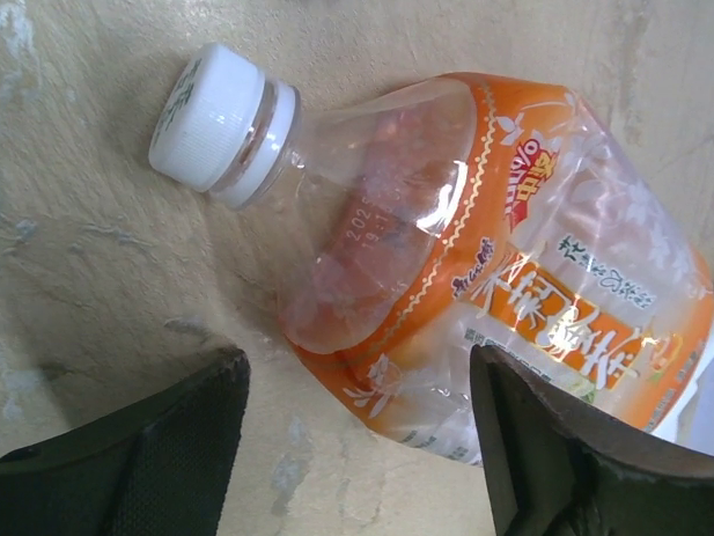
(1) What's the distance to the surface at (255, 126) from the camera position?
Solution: Around 10.1 cm
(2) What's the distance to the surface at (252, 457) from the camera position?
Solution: Around 16.8 cm
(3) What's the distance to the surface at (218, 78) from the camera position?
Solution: Around 9.8 cm
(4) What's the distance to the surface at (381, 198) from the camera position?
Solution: Around 12.3 cm
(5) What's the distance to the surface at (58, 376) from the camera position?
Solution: Around 12.5 cm
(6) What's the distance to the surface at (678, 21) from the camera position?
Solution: Around 24.2 cm
